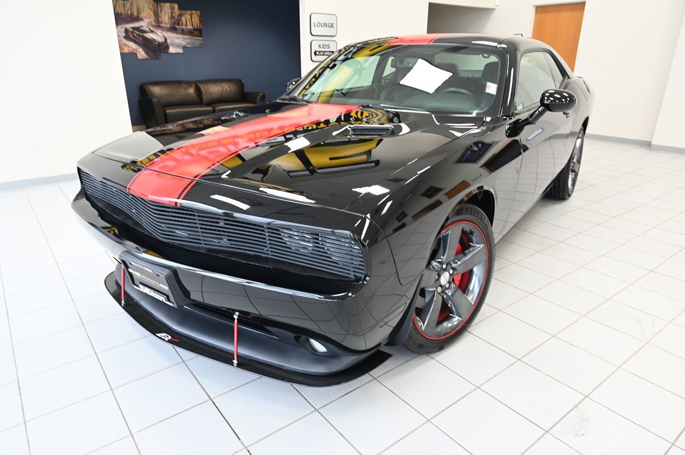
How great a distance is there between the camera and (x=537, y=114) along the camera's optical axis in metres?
2.32

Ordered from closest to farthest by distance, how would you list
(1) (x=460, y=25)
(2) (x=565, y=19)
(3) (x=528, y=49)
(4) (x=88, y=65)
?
(3) (x=528, y=49) → (4) (x=88, y=65) → (2) (x=565, y=19) → (1) (x=460, y=25)

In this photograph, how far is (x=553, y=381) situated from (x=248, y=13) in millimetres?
8699

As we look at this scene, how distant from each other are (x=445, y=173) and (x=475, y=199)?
0.43 metres

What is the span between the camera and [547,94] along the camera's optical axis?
2.26 m

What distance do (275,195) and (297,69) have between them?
8.88 meters

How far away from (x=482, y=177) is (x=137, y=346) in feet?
5.21

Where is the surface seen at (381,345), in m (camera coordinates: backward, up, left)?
(-1.46, -0.38, -0.13)

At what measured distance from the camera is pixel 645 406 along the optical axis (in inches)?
64.2

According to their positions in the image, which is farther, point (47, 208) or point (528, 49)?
point (47, 208)

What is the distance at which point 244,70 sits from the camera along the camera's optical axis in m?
8.85

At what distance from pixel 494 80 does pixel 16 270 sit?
2855 millimetres

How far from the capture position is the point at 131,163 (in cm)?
163

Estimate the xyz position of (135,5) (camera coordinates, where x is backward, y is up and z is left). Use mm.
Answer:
(-7496, 3666, 3412)

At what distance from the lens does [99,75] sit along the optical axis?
4.68 metres

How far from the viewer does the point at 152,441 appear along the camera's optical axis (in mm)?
1466

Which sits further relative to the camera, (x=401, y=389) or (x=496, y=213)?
(x=496, y=213)

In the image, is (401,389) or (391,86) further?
(391,86)

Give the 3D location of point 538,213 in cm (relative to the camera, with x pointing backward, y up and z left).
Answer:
(-358, 11, -155)

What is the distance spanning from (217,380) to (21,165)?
3.95m

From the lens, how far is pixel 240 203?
1301 millimetres

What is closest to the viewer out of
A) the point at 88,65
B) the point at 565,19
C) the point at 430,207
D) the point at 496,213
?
the point at 430,207

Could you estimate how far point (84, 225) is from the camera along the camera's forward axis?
183 cm
